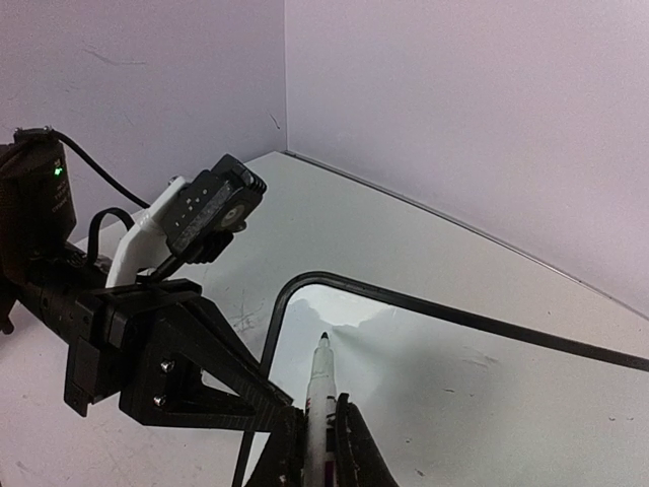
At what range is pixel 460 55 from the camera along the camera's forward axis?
457 millimetres

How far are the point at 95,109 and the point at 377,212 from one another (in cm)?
50.0

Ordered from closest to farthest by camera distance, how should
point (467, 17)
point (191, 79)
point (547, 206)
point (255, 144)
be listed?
point (467, 17)
point (547, 206)
point (191, 79)
point (255, 144)

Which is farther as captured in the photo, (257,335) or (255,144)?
(255,144)

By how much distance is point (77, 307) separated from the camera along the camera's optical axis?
0.124 metres

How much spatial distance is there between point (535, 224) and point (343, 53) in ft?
1.533

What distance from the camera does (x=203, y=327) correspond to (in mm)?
157

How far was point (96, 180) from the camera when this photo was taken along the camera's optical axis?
20.01 inches

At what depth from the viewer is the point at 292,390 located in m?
0.157

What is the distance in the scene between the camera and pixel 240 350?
0.540ft

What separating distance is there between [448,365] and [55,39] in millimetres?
608

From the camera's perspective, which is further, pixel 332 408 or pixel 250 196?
pixel 250 196

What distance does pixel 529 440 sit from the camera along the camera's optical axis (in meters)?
0.128

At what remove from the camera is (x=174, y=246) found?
154 millimetres

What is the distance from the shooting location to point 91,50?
40.6 centimetres

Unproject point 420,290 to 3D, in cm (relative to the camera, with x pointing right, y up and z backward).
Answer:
(13.1, -5.8, -42.6)

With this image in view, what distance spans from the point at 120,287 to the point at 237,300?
267 mm

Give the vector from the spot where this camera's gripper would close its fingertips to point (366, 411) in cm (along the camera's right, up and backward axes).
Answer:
(2.1, -2.7, -5.6)

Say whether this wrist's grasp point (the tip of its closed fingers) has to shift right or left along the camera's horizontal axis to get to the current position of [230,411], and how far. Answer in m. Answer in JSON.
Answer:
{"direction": "left", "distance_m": 0.043}

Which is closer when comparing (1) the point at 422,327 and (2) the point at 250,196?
(1) the point at 422,327

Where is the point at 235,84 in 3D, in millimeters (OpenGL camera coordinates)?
(-164, 324, -646)

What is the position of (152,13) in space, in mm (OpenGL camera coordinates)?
(-273, 384, -450)

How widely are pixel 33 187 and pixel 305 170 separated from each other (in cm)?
59.3

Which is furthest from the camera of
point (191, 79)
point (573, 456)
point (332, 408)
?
point (191, 79)

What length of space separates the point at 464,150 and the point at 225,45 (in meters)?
0.483

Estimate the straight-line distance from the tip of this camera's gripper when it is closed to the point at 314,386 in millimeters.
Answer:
11

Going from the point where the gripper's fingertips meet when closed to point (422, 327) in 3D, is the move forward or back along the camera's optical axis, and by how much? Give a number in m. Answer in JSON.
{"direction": "forward", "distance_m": 0.050}
